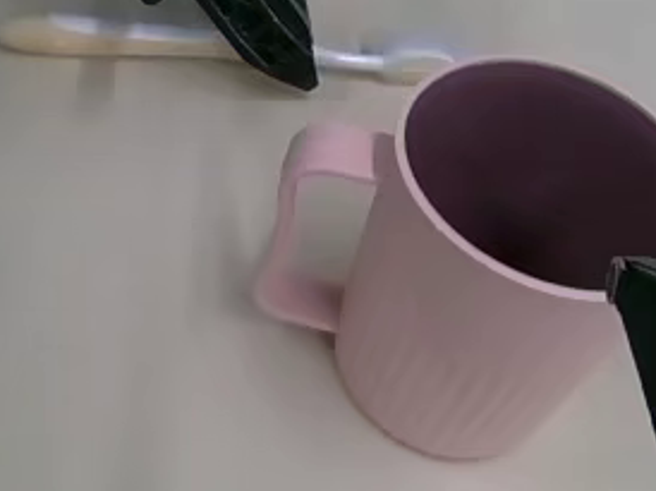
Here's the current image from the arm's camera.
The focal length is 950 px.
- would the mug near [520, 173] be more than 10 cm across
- No.
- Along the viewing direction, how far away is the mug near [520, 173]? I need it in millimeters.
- Measured from the camera, the mug near [520, 173] is 265 mm away.
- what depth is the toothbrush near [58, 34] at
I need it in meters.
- The toothbrush near [58, 34] lies at roughly 0.370 m from the camera.
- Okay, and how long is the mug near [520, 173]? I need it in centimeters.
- The span of the mug near [520, 173] along its longest direction is 11.0 cm.
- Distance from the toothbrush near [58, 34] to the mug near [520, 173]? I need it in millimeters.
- distance from the mug near [520, 173] to the toothbrush near [58, 34] is roughly 194 mm
